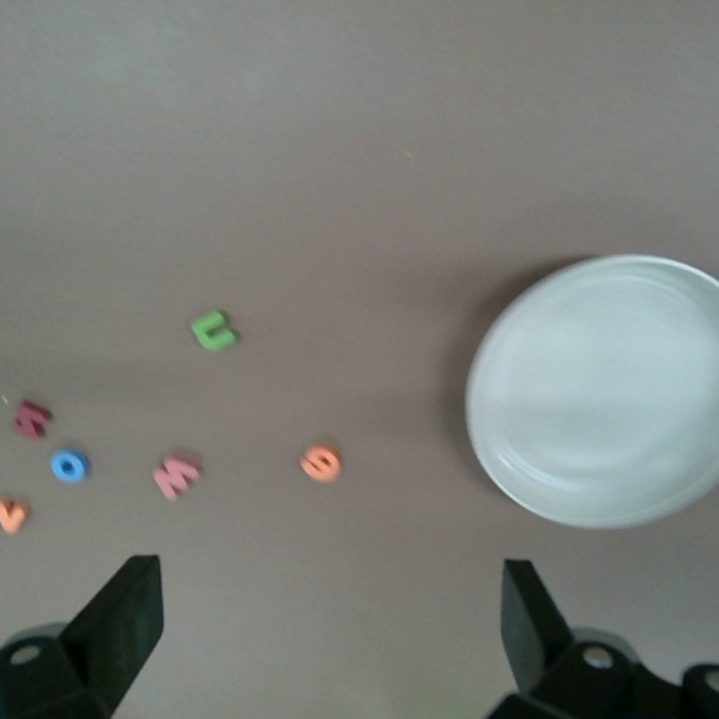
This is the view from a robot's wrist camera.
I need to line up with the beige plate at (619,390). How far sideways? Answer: 186 mm right
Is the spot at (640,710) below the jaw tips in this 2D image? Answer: Yes
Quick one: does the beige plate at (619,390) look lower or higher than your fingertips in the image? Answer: Higher
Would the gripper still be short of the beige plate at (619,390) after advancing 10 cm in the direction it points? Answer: Yes
